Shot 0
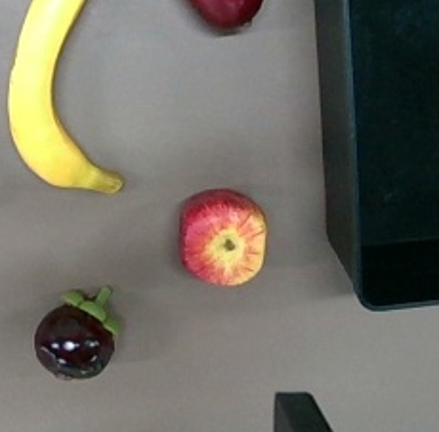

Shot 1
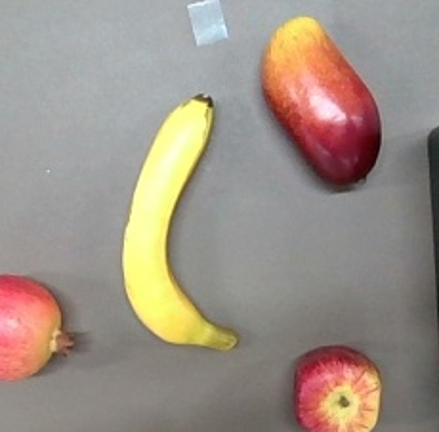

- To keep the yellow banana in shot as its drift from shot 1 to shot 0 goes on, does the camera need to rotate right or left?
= left
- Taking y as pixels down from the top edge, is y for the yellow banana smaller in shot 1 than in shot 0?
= no
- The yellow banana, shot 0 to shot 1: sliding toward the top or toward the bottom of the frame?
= toward the bottom
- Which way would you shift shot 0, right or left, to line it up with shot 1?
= right
